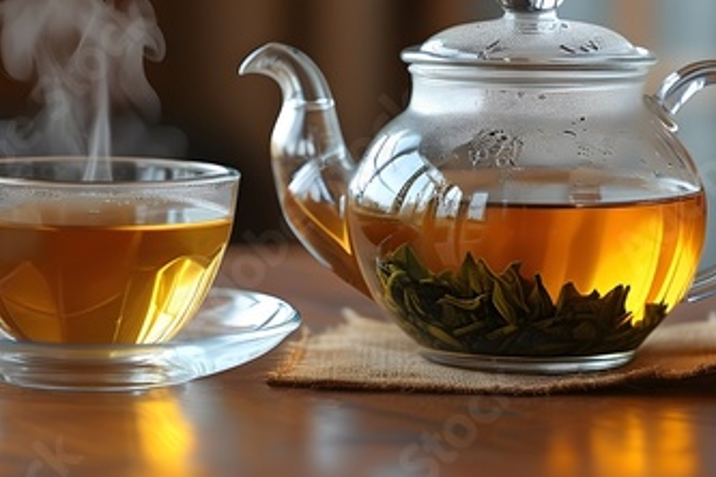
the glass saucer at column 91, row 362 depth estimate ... 84.1 centimetres
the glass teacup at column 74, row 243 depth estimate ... 85.1 centimetres
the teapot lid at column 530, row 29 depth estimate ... 89.4 centimetres
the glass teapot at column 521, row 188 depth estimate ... 86.6 centimetres
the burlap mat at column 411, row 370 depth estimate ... 87.9 centimetres
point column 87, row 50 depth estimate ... 94.3 centimetres
